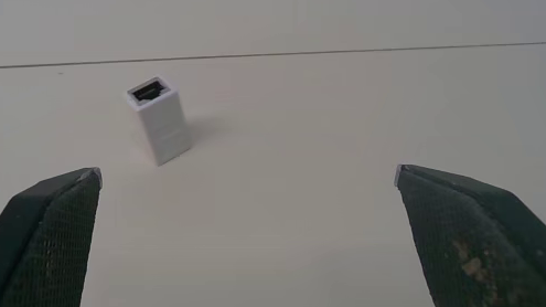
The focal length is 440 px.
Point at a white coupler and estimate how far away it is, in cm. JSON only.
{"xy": [158, 118], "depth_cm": 19.3}
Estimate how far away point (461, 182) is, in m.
0.080
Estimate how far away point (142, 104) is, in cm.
18.9
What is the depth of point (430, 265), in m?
0.086
